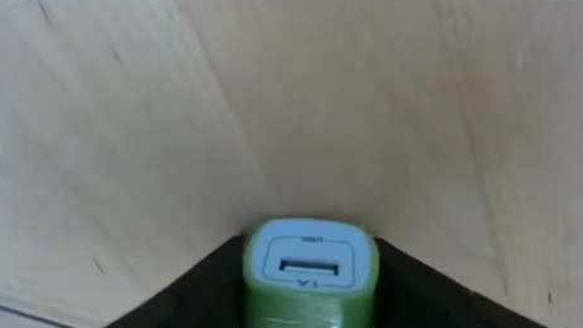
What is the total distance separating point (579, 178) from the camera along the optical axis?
0.103 meters

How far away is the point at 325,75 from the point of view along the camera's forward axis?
9.2 centimetres

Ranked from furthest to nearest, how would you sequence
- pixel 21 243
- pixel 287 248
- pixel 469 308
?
pixel 21 243 → pixel 287 248 → pixel 469 308

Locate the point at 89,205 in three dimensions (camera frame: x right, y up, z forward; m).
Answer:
(-0.054, -0.011, 0.107)

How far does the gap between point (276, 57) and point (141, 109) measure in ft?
0.111

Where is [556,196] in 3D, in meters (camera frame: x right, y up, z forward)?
(0.065, -0.008, 0.105)

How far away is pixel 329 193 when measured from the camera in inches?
4.14

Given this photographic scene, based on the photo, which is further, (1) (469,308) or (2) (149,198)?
(2) (149,198)

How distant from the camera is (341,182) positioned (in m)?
0.104

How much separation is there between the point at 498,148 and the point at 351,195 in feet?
0.117

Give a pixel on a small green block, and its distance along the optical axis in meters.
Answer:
[309, 300], 0.082 meters

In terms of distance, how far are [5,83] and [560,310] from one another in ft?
0.523

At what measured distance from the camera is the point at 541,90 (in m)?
0.094

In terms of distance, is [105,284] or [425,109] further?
[105,284]

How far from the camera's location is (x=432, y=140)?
99mm

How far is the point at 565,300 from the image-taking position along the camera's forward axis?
0.119m

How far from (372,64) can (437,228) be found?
0.155ft

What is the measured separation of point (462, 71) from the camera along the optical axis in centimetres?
9.2
